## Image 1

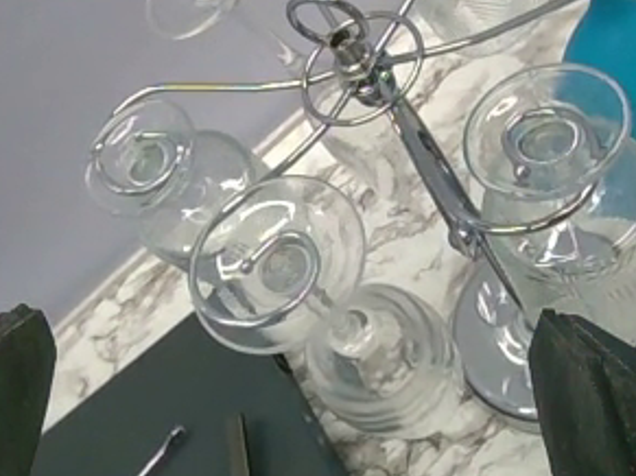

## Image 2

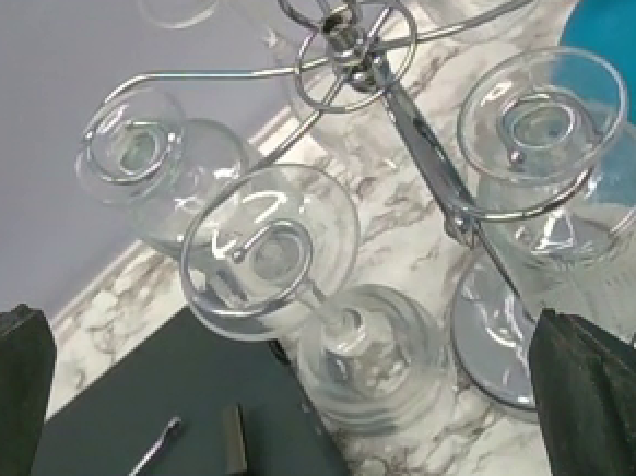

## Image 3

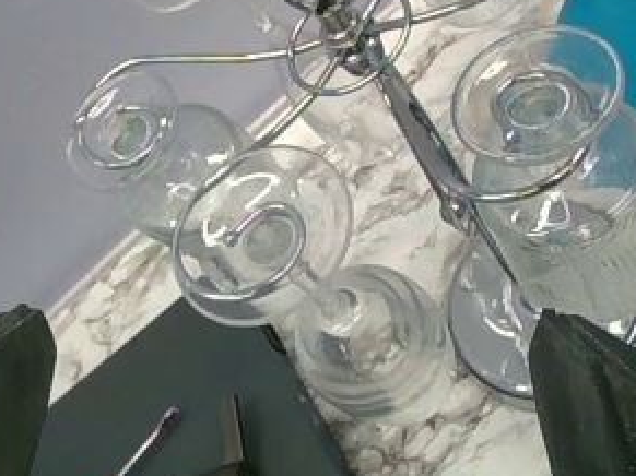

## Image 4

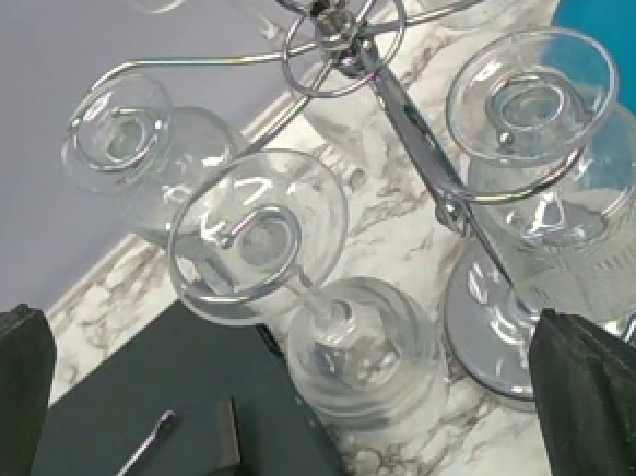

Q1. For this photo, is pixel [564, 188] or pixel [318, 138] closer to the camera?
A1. Pixel [564, 188], by the look of it.

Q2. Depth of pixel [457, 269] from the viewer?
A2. 25.4 inches or so.

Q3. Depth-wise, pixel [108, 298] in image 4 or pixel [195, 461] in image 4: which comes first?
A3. It's pixel [195, 461] in image 4.

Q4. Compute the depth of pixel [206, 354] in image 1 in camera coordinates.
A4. Approximately 27.2 inches.

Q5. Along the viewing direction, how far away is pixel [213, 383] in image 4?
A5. I'd say 25.9 inches.

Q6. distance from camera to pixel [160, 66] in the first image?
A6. Roughly 29.2 inches from the viewpoint.

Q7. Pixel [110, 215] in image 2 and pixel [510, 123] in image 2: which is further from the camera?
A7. Pixel [110, 215] in image 2, it's more distant.

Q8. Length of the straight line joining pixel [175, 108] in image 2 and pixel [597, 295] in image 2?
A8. I get 7.6 inches.

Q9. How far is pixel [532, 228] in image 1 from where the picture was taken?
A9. Around 11.1 inches.

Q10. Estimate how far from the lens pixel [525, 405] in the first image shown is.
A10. Somewhere near 22.8 inches.

